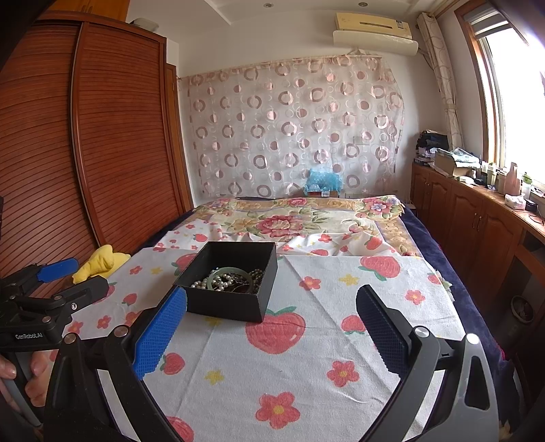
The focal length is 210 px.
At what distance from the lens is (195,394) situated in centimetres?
16.8

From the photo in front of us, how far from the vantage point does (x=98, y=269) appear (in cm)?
51.6

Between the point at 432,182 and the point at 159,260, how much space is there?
6.504 feet

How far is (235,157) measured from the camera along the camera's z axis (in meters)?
2.113

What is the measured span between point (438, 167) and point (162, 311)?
197.9 centimetres

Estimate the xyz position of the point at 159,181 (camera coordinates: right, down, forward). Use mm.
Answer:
(-707, -302, 1165)

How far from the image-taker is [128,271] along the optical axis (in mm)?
400

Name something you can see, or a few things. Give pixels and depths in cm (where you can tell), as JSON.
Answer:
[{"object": "bangle", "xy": [230, 270]}, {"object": "box", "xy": [227, 306], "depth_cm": 26.0}]

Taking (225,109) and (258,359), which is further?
(225,109)

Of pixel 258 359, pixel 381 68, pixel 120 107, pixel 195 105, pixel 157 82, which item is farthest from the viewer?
pixel 195 105

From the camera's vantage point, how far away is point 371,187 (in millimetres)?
1943

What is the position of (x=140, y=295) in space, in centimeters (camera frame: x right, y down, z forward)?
(-24.7, 12.5, 32.6)

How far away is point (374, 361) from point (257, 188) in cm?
213.7

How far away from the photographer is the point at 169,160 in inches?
48.62

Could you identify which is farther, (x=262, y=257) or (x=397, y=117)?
(x=397, y=117)

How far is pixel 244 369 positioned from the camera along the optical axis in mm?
201

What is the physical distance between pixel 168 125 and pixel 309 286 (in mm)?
1389

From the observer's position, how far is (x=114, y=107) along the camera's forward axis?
27.98 inches
